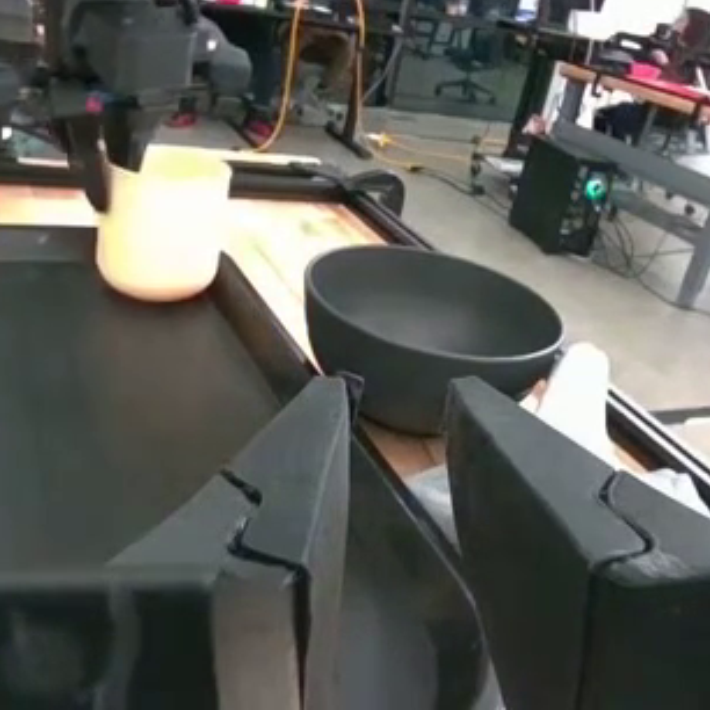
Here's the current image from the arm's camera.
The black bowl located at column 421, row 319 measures 12.5 centimeters across.
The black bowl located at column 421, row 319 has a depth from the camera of 49.8 centimeters.
